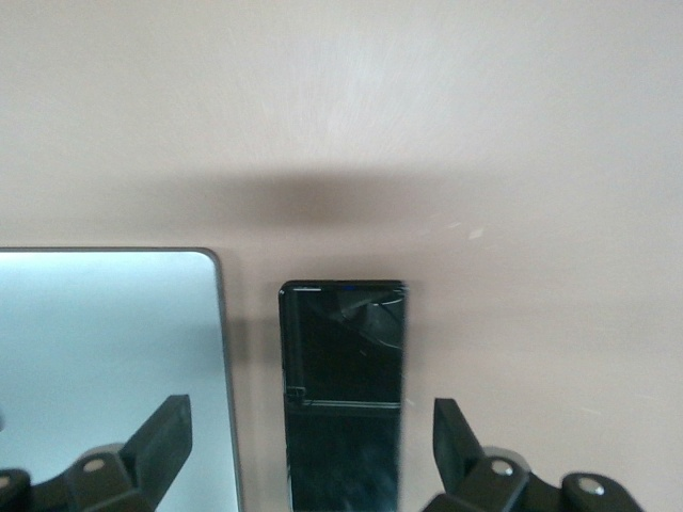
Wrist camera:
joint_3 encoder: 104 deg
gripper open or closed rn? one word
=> Open
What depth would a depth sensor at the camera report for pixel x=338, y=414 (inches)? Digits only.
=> 9.7
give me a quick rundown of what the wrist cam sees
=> A black phone with a glossy, reflective screen lies on a plain beige surface. To its left is a larger flat silvery-blue panel with a rounded corner and a dark edge, partly out of frame. Two black gripper fingers show at the bottom of the image.
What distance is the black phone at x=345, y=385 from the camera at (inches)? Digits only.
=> 9.4
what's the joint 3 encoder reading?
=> The joint 3 encoder reads 104 deg.
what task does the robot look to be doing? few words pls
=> Probably reaching for a phone
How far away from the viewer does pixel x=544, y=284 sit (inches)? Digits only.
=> 9.1
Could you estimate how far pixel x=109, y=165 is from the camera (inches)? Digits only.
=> 8.6
